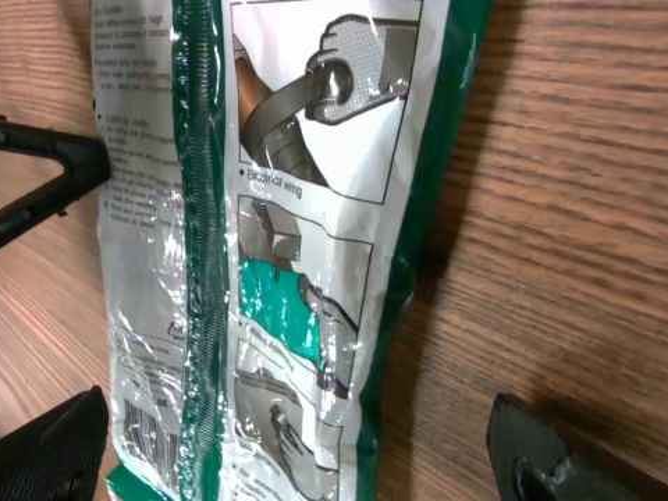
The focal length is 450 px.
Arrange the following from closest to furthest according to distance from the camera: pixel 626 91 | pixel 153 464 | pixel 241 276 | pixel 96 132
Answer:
pixel 626 91 → pixel 241 276 → pixel 96 132 → pixel 153 464

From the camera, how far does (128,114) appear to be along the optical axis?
143mm

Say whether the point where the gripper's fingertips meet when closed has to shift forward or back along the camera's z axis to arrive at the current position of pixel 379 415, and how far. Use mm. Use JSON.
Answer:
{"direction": "forward", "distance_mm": 24}

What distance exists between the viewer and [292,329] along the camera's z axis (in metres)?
0.12

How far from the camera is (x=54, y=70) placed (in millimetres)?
187

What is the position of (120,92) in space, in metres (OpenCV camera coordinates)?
(-0.070, -0.052, 0.143)

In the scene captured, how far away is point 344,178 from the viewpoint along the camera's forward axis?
9.6 cm

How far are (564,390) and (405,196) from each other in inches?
2.05

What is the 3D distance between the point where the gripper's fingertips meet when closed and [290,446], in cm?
3.7

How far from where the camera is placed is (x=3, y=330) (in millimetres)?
327

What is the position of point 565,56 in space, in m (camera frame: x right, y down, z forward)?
(0.041, -0.035, 0.083)

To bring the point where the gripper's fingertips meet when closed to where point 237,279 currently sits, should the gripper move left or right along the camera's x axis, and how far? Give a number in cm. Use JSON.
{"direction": "left", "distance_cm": 2.0}

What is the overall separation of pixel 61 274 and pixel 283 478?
177 mm

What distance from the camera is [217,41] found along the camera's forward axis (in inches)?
4.35

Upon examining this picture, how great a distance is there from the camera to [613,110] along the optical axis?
3.20 inches

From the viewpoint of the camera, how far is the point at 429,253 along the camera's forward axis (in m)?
0.11

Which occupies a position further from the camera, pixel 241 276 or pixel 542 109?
pixel 241 276

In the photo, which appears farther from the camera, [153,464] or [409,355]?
[153,464]

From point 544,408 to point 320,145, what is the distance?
0.07 metres

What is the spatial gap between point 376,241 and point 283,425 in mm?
62

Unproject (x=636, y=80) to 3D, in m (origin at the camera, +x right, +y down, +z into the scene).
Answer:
(0.050, -0.028, 0.078)

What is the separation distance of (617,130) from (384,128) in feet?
0.13

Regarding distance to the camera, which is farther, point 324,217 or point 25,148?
point 25,148

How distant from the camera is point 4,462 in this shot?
60 millimetres

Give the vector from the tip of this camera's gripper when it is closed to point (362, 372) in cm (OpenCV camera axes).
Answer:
(1.5, -0.6, 1.4)

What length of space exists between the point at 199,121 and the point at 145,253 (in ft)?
0.19

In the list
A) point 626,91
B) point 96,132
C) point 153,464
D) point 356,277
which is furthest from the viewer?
point 153,464
